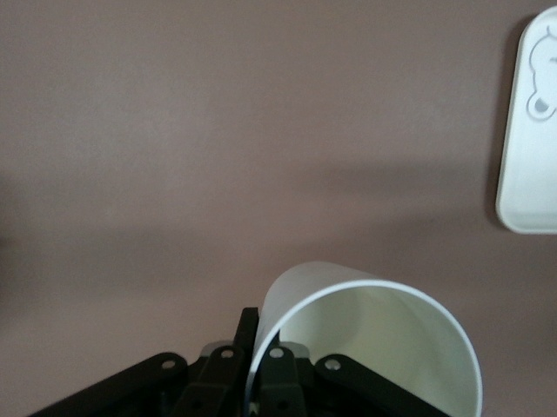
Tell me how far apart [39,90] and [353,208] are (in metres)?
0.329

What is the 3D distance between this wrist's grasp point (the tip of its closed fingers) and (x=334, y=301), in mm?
49

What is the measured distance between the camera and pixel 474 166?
0.354 metres

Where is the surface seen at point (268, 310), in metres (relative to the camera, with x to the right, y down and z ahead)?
(-0.006, 0.044, 0.150)

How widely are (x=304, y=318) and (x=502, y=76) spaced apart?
0.327m

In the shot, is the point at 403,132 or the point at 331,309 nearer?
the point at 331,309

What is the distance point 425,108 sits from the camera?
341 mm

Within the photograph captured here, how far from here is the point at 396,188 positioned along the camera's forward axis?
354 millimetres

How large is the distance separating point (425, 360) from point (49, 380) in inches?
16.20

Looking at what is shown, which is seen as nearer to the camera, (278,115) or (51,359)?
(278,115)

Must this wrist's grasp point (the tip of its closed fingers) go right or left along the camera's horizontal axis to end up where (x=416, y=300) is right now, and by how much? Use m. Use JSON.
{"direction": "right", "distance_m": 0.066}

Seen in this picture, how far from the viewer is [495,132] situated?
34.8 centimetres

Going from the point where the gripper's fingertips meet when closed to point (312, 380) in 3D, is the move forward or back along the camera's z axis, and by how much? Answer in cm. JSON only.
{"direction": "back", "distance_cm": 5.4}

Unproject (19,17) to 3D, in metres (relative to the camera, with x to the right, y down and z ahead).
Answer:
(-0.240, -0.179, 0.308)

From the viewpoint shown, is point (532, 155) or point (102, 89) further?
point (532, 155)

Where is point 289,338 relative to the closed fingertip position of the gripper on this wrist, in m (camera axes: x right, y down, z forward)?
(0.015, 0.013, 0.037)

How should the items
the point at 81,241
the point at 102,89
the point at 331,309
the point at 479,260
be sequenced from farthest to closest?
the point at 479,260 → the point at 81,241 → the point at 102,89 → the point at 331,309

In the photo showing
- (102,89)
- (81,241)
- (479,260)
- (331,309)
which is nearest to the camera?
(331,309)

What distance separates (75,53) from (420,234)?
0.391m

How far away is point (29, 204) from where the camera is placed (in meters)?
0.339

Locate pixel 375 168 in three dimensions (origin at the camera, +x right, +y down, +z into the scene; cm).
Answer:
(9.8, -4.5, 35.0)

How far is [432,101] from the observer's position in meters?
0.340

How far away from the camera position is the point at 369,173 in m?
0.350

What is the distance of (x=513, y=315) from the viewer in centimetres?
38.7

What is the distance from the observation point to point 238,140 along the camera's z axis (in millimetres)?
338

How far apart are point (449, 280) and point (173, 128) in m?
0.338

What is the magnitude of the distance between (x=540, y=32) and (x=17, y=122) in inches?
20.37
